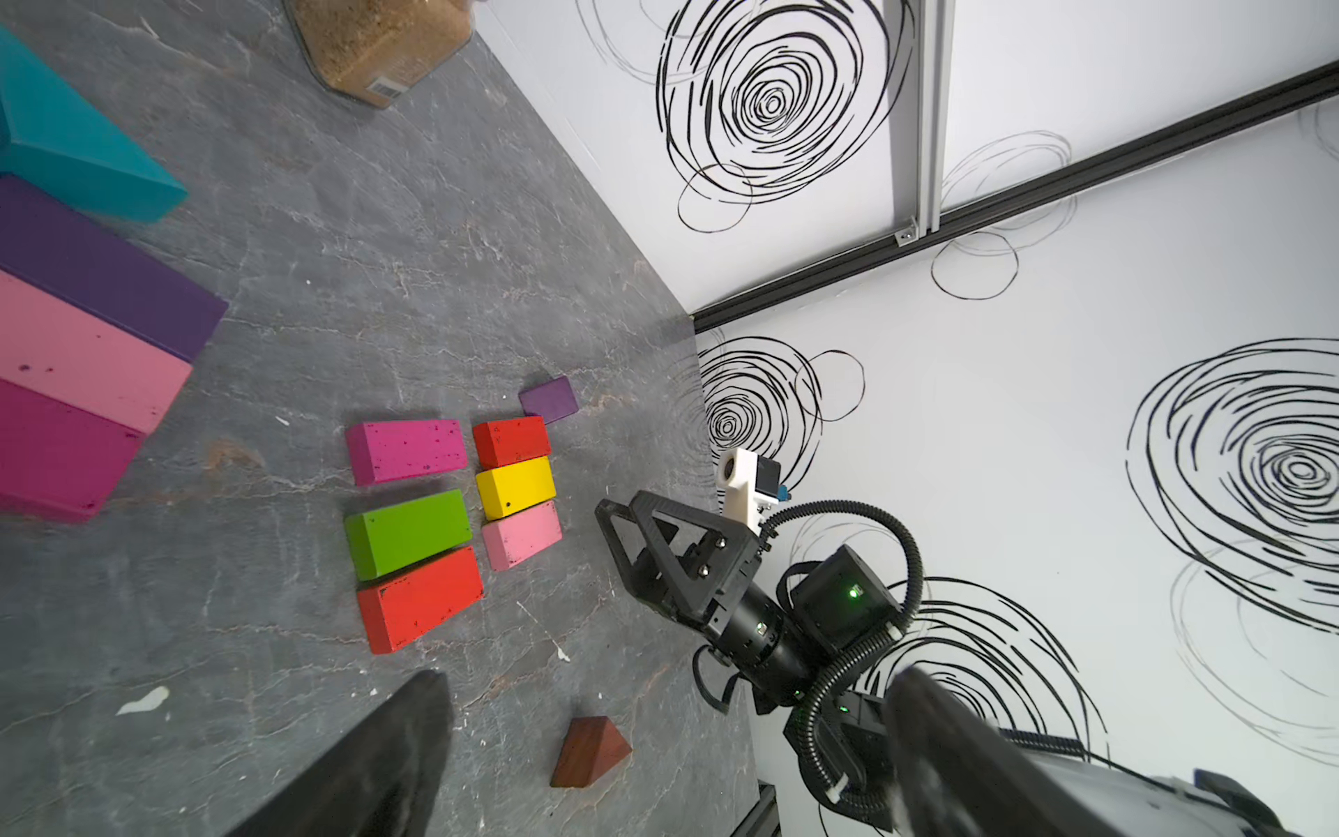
approx. length of the green block at <397, 536>: 5.9 cm
the green block at <397, 536>_width: 2.9 cm
depth to the teal triangle: 15.7 cm
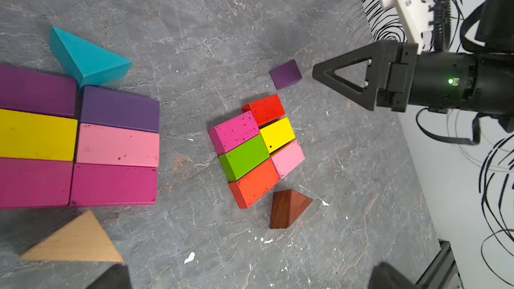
the teal triangle at <91, 64>_width: 2.9 cm
depth to the tan triangle at <81, 242>: 16.3 cm
